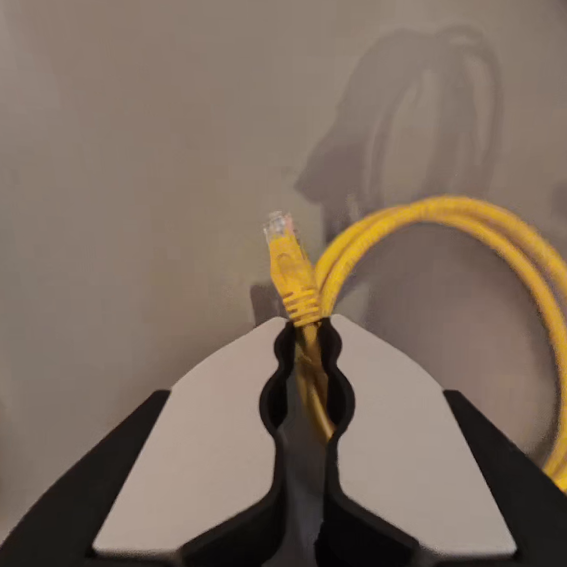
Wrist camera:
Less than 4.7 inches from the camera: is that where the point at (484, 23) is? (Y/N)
N
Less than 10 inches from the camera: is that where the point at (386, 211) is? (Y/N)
Y
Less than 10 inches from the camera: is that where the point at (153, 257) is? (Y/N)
Y
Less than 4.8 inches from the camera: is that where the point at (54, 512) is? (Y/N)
Y
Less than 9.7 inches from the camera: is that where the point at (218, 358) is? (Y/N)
Y
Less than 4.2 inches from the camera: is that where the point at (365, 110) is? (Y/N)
N
